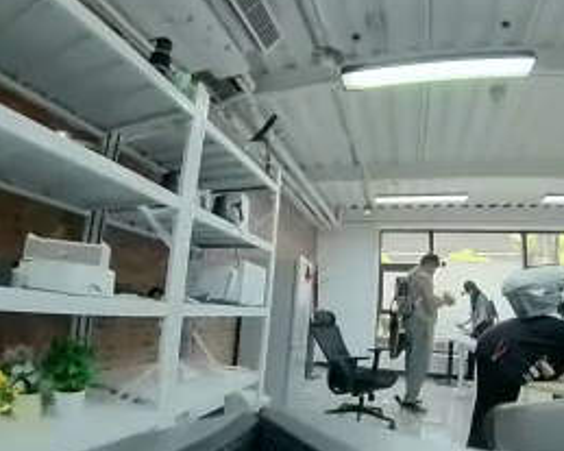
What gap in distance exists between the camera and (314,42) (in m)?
2.381

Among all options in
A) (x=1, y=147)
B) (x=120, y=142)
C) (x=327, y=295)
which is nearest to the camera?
(x=1, y=147)

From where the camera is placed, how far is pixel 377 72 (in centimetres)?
203.3

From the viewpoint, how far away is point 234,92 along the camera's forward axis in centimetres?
248.0

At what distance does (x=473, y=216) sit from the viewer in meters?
5.536

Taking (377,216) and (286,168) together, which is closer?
(286,168)

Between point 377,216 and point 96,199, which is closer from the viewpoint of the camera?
point 96,199

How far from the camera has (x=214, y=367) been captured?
195.1 cm

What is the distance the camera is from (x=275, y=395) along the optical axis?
111.96 inches

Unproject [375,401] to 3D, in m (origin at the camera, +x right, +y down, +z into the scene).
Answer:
(1.104, 2.024, 3.438)

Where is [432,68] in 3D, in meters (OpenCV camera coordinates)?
(0.963, -1.009, 1.928)

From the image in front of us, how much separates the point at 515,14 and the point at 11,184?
3.084m

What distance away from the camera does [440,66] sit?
1.900 metres

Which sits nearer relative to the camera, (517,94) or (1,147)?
(1,147)

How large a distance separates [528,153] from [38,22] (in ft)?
15.695

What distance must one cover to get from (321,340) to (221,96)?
2.452m

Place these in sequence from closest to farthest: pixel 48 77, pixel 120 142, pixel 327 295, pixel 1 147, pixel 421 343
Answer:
pixel 1 147 < pixel 48 77 < pixel 120 142 < pixel 421 343 < pixel 327 295

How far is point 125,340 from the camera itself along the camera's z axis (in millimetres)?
1782

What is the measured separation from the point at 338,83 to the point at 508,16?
1.337 meters

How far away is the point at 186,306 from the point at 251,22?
1647 millimetres

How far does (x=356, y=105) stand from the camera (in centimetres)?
319.8

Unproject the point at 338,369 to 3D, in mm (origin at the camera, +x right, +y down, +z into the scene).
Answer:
(555, 1375, 2967)

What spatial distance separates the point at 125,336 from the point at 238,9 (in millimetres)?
2032
